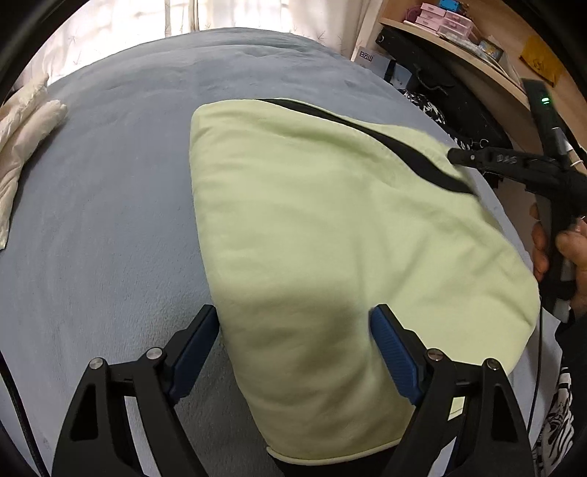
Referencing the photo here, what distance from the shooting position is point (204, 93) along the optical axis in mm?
276

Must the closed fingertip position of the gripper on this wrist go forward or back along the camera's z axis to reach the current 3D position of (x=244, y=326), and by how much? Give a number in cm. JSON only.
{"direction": "back", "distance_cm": 3.0}

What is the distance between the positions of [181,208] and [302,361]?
146 mm

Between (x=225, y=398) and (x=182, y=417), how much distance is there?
0.111 feet

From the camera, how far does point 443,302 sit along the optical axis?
13.7 centimetres

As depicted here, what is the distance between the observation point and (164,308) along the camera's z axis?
0.13 meters

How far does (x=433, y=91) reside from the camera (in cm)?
56.7

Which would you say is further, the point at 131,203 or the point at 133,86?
the point at 133,86

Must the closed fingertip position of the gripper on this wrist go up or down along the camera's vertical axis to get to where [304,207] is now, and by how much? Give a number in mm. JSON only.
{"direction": "up", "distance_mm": 58}

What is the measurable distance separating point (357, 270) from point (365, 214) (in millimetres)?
45

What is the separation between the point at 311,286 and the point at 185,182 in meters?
0.15

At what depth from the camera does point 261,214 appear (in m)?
0.12

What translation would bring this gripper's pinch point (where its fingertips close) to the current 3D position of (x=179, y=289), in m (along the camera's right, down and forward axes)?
(-0.076, -0.007, 0.006)

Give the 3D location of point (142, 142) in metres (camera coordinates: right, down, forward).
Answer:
(-0.172, -0.121, 0.197)

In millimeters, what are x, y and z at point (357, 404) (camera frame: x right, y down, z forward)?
(33, 78, 90)

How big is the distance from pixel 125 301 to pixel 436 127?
2.126ft

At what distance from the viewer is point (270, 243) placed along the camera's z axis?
0.12 meters

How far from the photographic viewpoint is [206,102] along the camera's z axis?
25.8cm

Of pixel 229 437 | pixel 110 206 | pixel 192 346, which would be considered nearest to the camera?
pixel 192 346

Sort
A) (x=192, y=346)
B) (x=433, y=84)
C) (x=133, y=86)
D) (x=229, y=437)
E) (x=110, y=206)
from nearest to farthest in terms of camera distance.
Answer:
(x=192, y=346), (x=229, y=437), (x=110, y=206), (x=133, y=86), (x=433, y=84)

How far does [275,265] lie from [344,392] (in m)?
0.07

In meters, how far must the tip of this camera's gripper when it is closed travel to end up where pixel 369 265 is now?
0.05

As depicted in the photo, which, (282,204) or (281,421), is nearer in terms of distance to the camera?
(281,421)

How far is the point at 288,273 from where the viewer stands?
10.8cm

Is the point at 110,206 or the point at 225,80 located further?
the point at 225,80

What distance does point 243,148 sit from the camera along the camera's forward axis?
0.460ft

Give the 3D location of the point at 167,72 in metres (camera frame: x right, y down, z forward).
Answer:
(-0.265, -0.373, 0.313)
